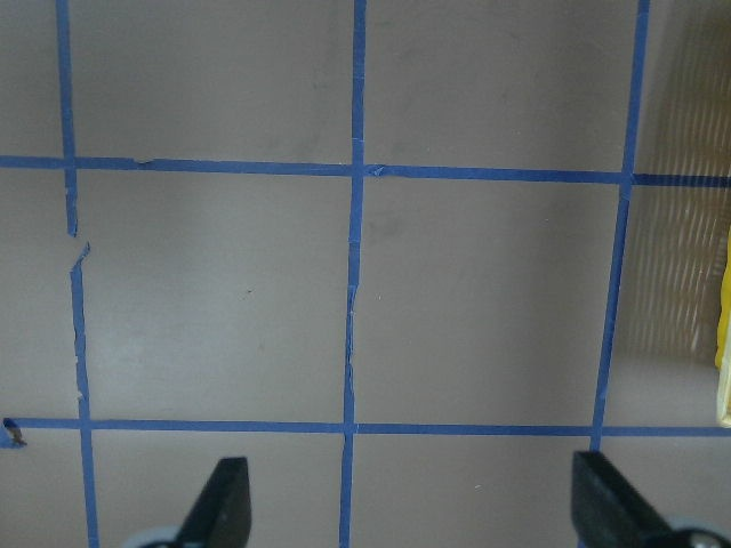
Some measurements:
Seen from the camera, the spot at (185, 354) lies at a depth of 19.1 inches.
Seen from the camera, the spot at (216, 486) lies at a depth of 5.0 inches.
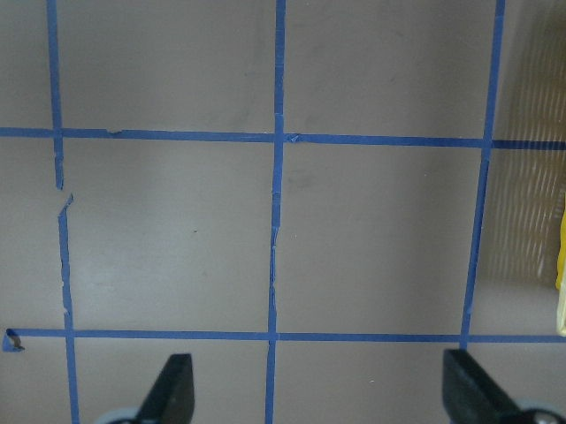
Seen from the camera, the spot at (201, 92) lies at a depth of 17.7 inches.
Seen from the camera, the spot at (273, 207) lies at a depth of 18.7 inches.
